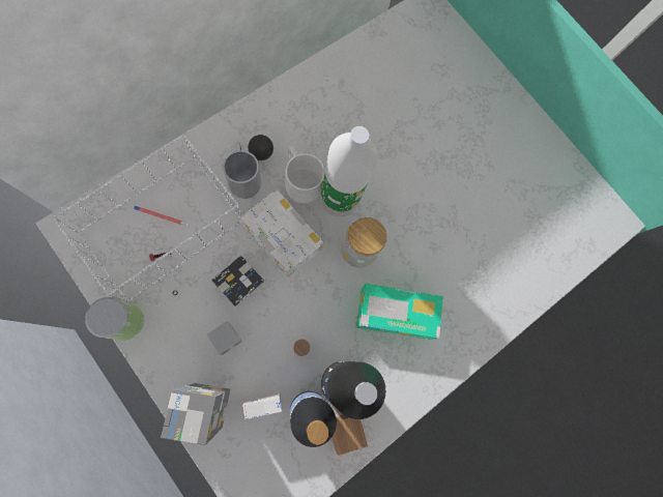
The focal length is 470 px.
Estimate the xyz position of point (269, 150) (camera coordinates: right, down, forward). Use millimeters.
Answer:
(-134, -213, 1030)

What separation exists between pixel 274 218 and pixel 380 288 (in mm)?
262

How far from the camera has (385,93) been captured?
3.727 feet

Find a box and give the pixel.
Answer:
(282,232)

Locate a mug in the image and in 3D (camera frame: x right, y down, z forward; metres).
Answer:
(242,171), at (-0.198, -0.172, 1.054)

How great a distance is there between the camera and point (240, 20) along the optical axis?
3.531 ft

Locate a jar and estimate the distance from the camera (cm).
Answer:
[364, 242], 91.9 cm

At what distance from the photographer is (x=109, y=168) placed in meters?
1.234

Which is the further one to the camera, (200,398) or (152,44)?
(152,44)

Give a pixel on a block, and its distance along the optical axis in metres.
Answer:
(348, 435), 0.895 metres

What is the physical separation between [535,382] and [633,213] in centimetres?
94.0

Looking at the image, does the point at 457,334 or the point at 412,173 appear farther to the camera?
the point at 412,173

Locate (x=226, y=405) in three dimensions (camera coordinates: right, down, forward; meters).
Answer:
(-0.207, 0.309, 0.929)

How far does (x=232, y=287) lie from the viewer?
971 millimetres

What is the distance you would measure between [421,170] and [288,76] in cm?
38.6

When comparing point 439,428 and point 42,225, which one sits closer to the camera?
point 42,225

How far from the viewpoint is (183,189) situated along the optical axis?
103.6 cm

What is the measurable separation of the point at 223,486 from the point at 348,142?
2.258ft

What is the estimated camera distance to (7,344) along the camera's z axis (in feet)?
4.050

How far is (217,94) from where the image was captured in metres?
1.267

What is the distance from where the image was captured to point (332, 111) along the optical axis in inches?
43.79
